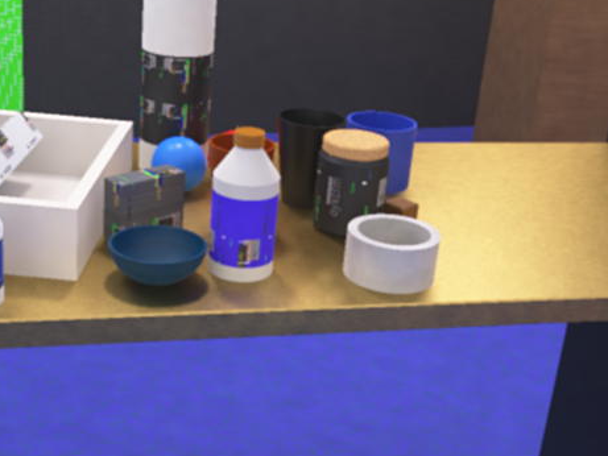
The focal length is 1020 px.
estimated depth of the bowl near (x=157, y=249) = 1035 mm
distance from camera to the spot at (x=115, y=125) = 1219 mm
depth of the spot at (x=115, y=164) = 1136 mm
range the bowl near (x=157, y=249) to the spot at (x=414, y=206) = 314 mm
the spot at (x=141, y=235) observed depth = 1031 mm
